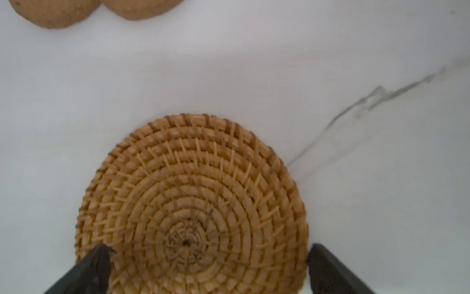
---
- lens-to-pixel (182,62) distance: 10.1 cm
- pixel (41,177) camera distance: 9.7 cm
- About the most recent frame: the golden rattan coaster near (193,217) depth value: 9.6 cm
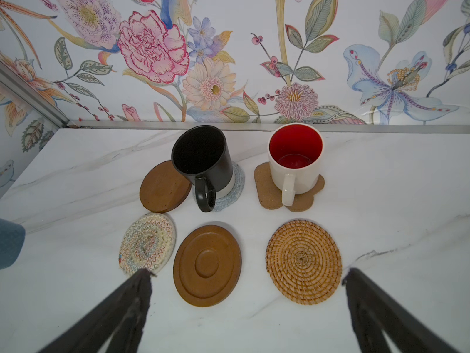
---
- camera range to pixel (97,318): 7.0 cm
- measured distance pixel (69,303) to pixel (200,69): 45.0 cm
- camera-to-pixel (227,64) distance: 38.6 cm
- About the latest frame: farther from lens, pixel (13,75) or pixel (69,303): pixel (13,75)
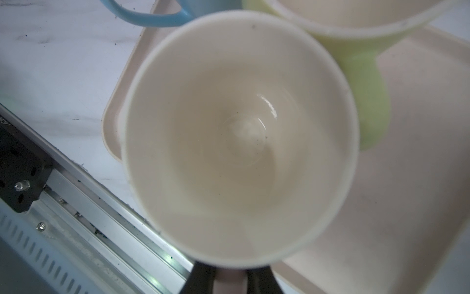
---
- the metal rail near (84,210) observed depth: 18.8 cm
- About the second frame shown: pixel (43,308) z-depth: 35.3 cm
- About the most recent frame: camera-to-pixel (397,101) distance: 13.8 cm
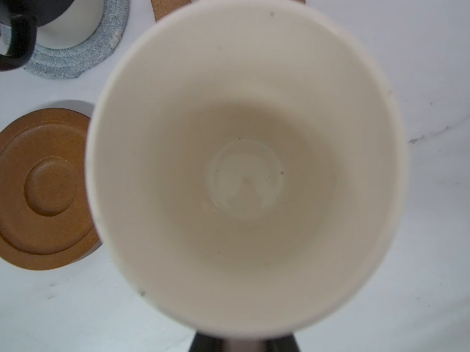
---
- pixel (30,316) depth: 18.4 cm
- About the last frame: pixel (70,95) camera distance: 19.9 cm
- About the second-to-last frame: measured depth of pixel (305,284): 14.5 cm
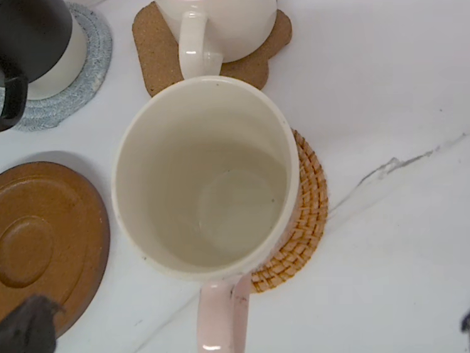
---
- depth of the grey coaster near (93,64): 32.6 cm
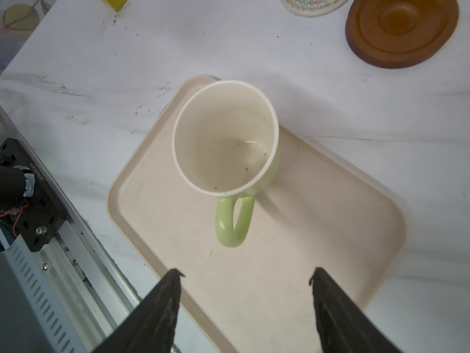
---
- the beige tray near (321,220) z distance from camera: 21.1 cm
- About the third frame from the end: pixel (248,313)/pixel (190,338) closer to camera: pixel (248,313)
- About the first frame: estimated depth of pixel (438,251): 11.6 cm
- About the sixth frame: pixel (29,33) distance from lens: 44.7 cm
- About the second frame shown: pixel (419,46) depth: 28.5 cm
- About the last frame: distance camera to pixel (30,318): 30.0 cm
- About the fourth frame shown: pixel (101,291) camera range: 18.3 cm
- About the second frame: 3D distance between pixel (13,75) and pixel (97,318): 76.1 cm
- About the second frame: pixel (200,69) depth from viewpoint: 40.8 cm
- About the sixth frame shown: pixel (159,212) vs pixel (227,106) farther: pixel (159,212)
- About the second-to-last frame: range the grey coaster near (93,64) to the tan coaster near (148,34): 4.7 cm
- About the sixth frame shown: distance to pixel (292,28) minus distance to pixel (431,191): 6.9 cm
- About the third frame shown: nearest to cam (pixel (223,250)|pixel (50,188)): pixel (223,250)
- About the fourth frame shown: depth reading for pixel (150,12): 20.3 cm
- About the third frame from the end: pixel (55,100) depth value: 19.9 cm
